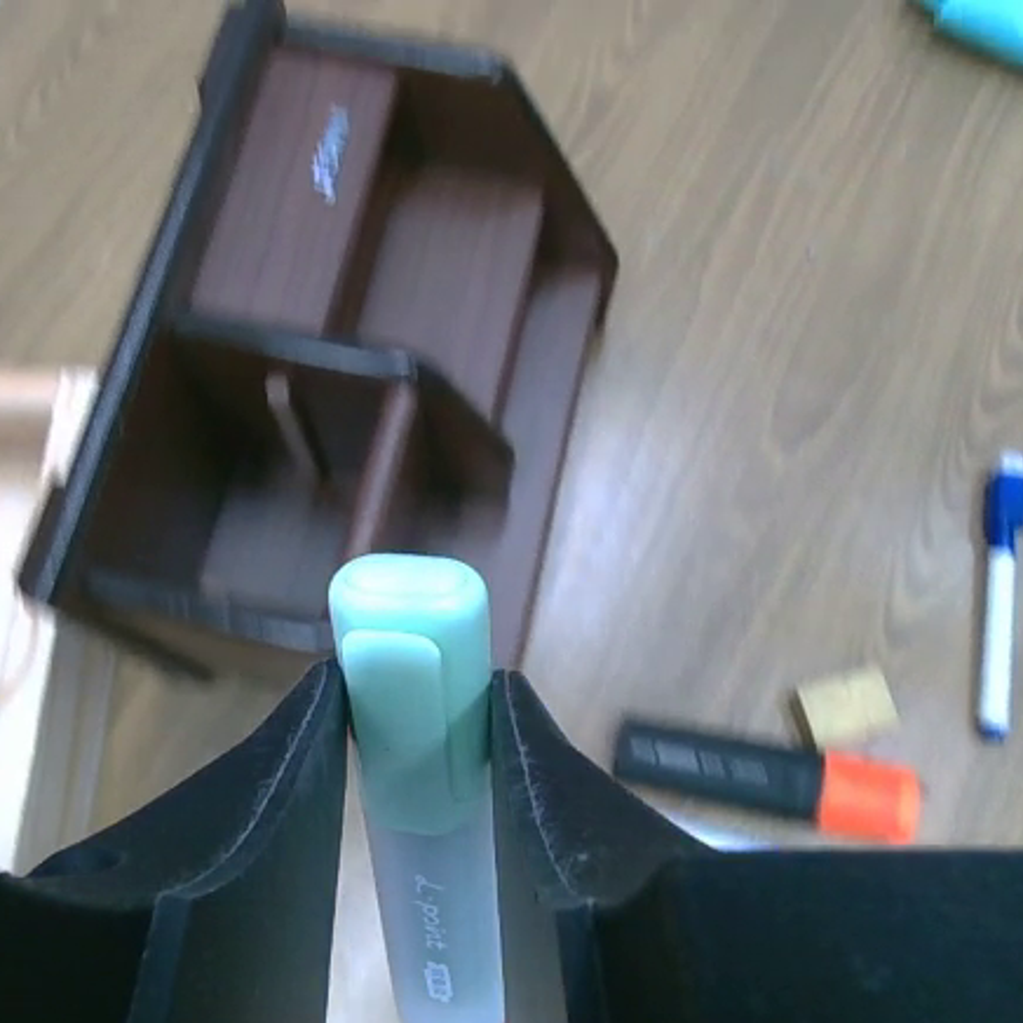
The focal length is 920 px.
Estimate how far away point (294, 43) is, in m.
0.279
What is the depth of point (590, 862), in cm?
7.4
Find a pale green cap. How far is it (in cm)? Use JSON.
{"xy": [407, 618], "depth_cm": 13.1}
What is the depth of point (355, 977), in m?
0.328
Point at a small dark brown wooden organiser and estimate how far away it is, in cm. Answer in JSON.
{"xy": [336, 353], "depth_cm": 24.9}
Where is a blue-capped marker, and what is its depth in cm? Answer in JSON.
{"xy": [1000, 590], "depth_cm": 34.5}
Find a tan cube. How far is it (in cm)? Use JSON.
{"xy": [843, 702], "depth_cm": 33.4}
